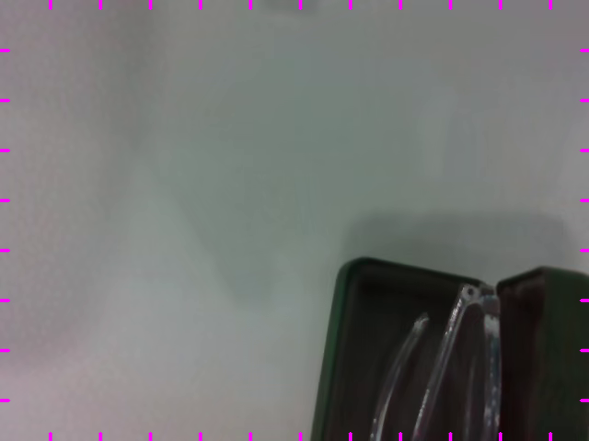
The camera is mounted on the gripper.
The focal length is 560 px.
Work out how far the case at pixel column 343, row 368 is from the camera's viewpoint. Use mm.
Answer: About 230 mm
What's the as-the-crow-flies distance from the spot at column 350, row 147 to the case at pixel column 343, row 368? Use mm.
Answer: About 101 mm
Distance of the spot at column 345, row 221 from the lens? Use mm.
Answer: About 254 mm
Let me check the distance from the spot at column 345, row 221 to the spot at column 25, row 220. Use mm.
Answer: About 133 mm
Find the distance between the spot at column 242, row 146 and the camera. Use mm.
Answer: About 248 mm
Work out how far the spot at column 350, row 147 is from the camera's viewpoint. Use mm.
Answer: About 261 mm
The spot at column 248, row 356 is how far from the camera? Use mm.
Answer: About 234 mm
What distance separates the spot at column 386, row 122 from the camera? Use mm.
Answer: About 268 mm
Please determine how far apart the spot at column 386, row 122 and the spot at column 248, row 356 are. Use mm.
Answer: About 127 mm
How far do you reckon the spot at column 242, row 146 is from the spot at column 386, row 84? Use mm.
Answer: About 78 mm
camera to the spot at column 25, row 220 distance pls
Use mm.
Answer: About 221 mm
